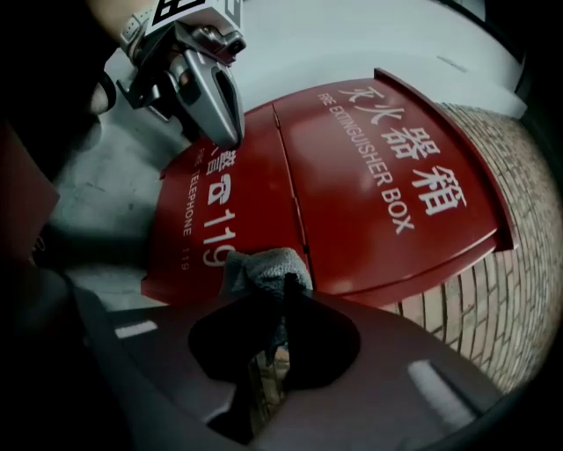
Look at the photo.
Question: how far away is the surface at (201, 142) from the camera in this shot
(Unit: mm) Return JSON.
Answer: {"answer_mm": 243}

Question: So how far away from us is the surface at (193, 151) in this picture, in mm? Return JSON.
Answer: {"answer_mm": 242}

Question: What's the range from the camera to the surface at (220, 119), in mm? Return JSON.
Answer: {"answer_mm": 96}

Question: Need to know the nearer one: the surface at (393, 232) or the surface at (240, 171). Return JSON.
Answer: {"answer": "surface at (393, 232)"}

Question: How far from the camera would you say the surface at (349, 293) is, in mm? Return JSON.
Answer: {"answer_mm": 87}

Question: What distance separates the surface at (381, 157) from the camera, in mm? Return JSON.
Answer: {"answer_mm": 105}

